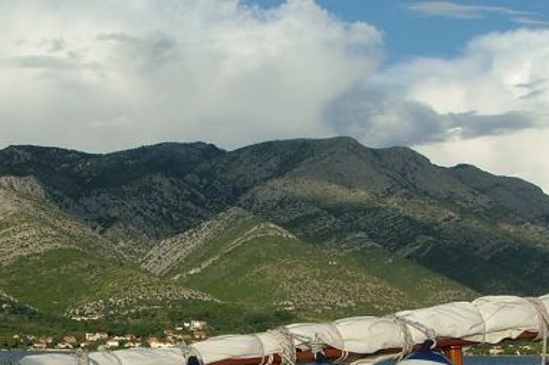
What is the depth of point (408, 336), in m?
7.37
